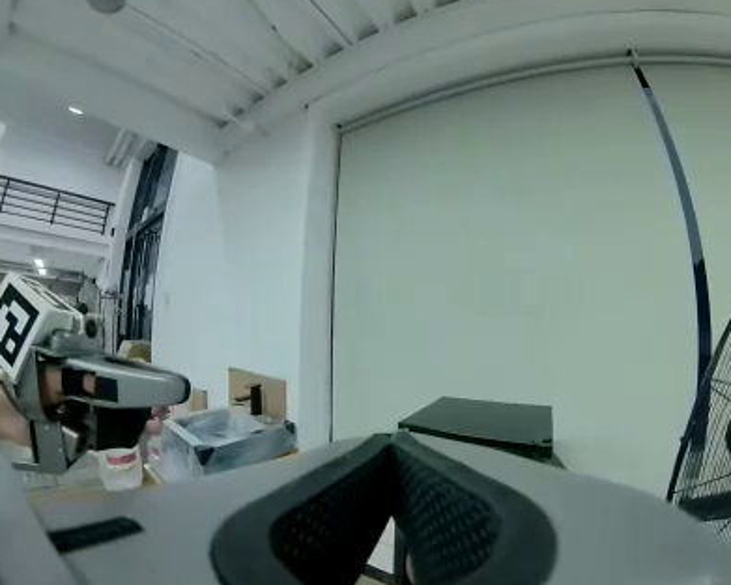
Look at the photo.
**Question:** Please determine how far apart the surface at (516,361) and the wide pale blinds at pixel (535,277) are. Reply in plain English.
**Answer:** The real-world distance between the surface at (516,361) and the wide pale blinds at pixel (535,277) is approximately 0.37 metres.

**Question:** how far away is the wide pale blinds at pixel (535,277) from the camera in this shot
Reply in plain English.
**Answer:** The image puts the wide pale blinds at pixel (535,277) at a depth of 1.06 metres.

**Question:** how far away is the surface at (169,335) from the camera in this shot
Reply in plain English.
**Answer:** Looking through the camera, the surface at (169,335) is about 2.52 metres away.

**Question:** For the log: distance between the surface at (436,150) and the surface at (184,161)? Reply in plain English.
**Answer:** As the crow flies, the surface at (436,150) to the surface at (184,161) is 3.11 metres.

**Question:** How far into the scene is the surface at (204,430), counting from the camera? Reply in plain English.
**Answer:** Seen from the camera, the surface at (204,430) lies at a depth of 1.36 metres.

